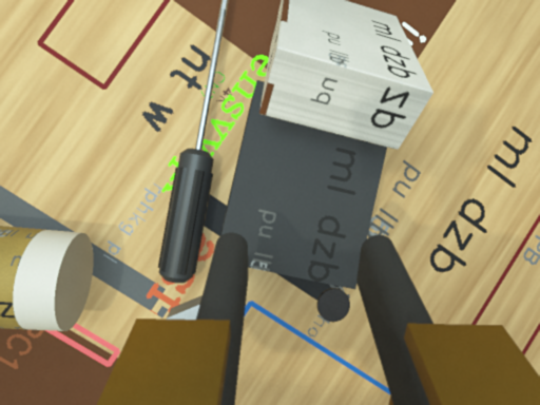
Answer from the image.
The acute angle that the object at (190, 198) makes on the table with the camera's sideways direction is 80°.
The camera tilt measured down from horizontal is 83°.
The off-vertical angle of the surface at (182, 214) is 82°.
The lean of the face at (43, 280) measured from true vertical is 78°.
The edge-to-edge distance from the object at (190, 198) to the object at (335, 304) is 6.7 cm.
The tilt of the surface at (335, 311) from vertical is 90°.
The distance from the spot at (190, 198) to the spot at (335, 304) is 9.6 cm.
